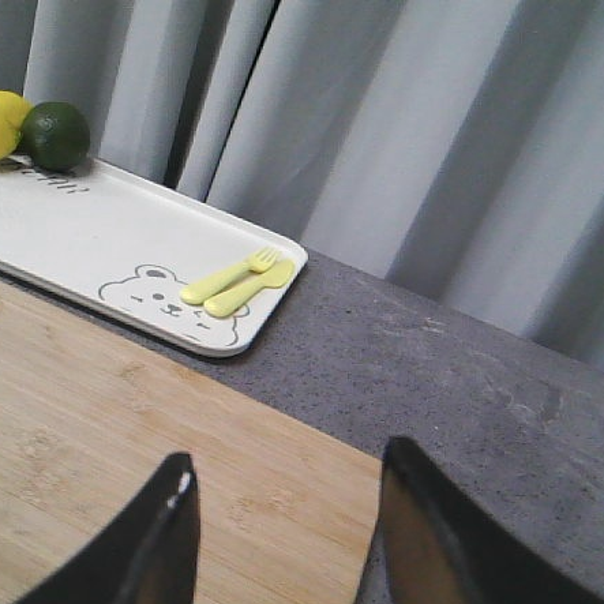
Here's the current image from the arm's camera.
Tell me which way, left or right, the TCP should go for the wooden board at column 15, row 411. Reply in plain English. For alignment with the wooden board at column 15, row 411, the direction of travel is left.
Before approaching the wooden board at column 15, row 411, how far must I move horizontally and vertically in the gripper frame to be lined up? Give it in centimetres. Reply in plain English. The alignment correction needed for the wooden board at column 15, row 411 in the tool frame is 14.7 cm left and 10.5 cm down.
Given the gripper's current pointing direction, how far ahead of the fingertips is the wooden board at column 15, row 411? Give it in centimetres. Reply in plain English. The remaining forward travel before the fingers are even with the wooden board at column 15, row 411 is 21.9 cm.
